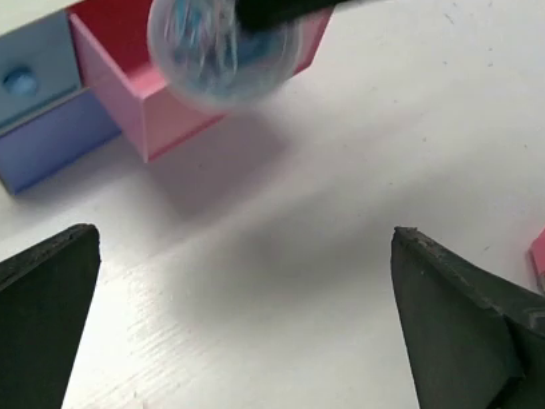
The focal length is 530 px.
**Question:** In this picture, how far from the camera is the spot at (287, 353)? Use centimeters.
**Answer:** Looks like 38.7 centimeters.

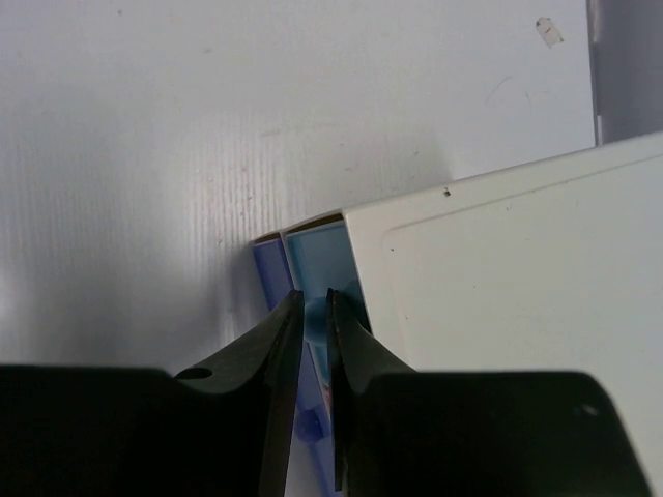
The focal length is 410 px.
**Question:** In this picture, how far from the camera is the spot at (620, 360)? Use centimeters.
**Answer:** Looks like 16.8 centimeters.

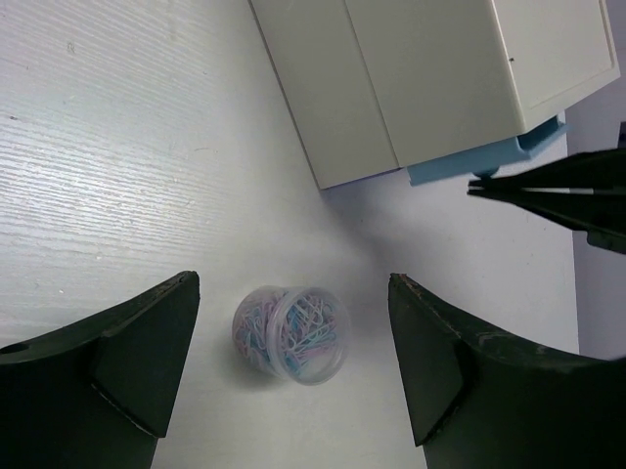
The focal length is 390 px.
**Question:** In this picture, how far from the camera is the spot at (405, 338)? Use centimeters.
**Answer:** Looks like 12.2 centimeters.

